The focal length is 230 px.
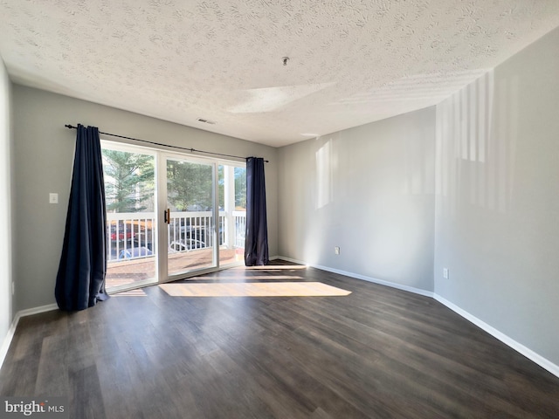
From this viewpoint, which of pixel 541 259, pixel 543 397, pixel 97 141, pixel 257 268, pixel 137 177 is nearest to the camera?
pixel 543 397

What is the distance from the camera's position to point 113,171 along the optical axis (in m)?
3.35

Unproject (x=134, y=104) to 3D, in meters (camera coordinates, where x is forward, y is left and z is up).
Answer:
(2.98, 1.87, 1.35)

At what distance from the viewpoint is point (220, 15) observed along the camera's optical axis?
5.19 ft

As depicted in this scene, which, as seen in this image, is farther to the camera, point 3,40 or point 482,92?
point 482,92

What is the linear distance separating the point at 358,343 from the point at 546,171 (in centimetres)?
198

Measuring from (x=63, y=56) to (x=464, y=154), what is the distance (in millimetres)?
4015

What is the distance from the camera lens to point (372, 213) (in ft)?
12.0

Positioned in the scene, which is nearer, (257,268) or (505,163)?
(505,163)

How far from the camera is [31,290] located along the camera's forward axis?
8.41ft

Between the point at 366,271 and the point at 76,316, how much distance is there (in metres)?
3.82

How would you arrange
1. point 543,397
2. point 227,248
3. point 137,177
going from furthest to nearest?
point 227,248 > point 137,177 > point 543,397

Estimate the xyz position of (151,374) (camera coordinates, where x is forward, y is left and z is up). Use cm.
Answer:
(166, 91, -118)

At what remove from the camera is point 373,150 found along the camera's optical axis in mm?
3605

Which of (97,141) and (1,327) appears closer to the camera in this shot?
(1,327)

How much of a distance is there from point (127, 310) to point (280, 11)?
3236 mm

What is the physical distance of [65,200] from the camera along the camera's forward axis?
9.04 feet

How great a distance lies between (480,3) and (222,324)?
322cm

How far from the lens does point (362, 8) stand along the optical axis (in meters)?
1.52

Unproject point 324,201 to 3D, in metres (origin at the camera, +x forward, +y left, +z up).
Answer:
(4.32, -0.84, 0.15)

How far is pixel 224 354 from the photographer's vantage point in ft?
6.13

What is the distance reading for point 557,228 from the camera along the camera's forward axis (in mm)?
1663

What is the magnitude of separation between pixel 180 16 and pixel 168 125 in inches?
88.4
